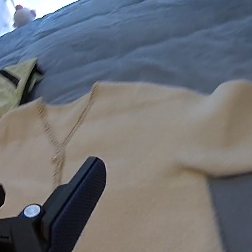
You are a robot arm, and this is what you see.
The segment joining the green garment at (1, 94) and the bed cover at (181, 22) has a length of 60.8 cm.
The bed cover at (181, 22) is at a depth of 66.4 cm.
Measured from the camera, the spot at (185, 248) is 27.5 cm away.
